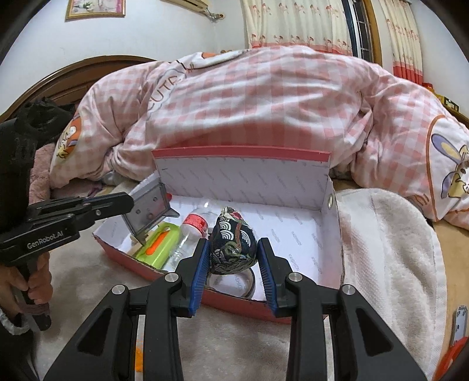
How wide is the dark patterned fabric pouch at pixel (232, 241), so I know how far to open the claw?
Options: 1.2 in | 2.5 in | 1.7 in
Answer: 1.2 in
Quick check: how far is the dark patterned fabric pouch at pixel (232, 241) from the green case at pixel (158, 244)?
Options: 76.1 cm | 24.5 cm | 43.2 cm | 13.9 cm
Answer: 13.9 cm
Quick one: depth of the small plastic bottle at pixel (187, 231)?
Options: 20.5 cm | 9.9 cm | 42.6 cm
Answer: 20.5 cm
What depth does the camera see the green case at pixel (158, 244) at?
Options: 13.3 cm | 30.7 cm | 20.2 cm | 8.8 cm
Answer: 20.2 cm
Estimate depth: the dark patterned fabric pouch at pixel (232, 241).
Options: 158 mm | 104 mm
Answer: 104 mm
